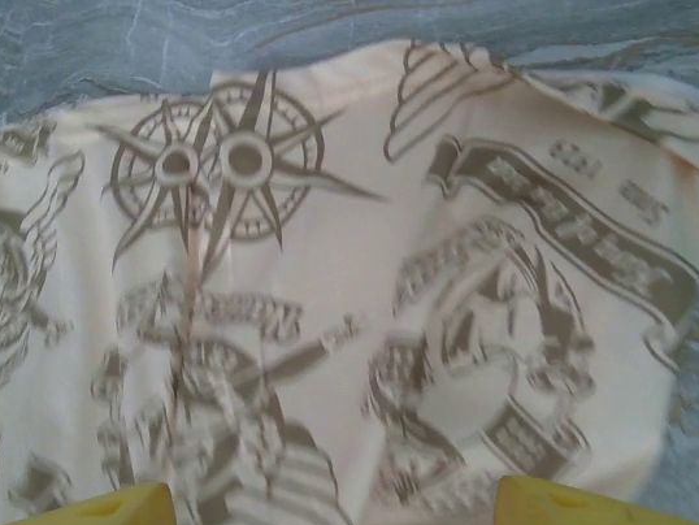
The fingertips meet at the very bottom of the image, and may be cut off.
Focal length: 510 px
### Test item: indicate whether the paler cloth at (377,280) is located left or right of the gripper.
Right.

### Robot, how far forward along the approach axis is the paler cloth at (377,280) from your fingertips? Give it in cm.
~12.7 centimeters.

